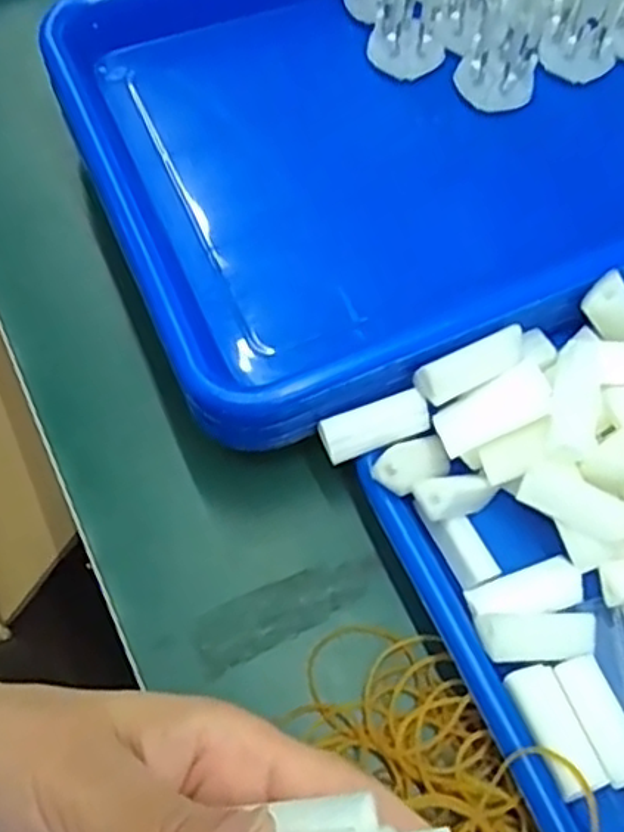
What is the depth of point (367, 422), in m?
0.343
